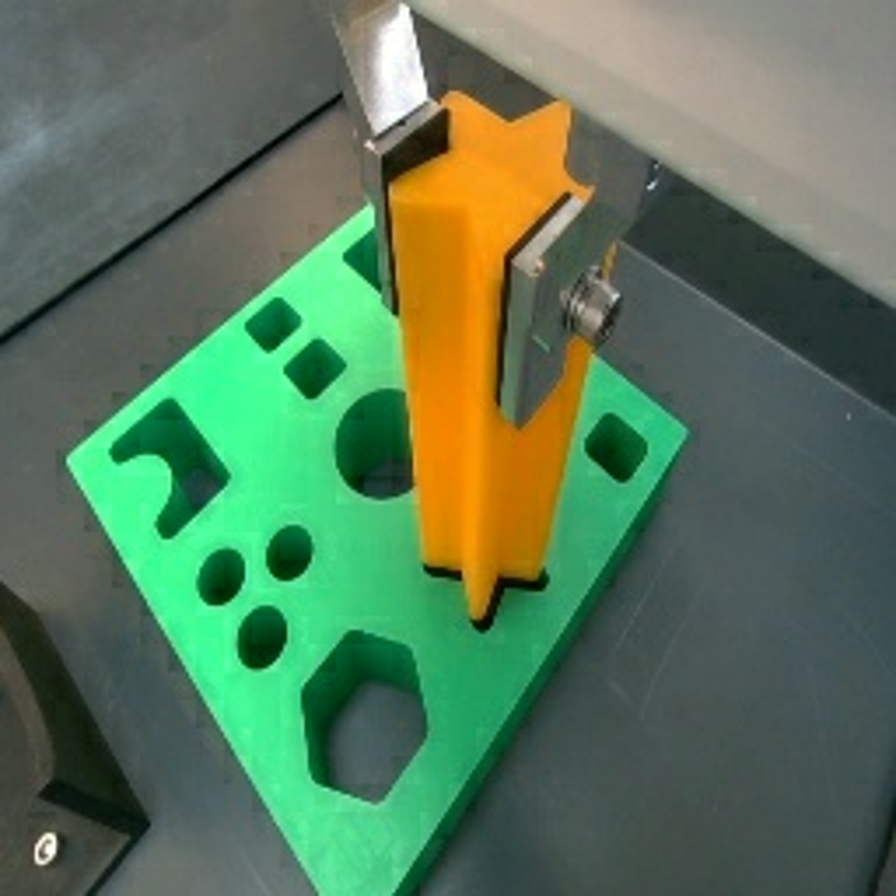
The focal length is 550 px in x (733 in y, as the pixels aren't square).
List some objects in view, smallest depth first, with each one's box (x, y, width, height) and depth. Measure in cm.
- black plastic part: [0, 584, 147, 312], 19.6 cm
- green board with holes: [70, 210, 616, 686], 26.6 cm

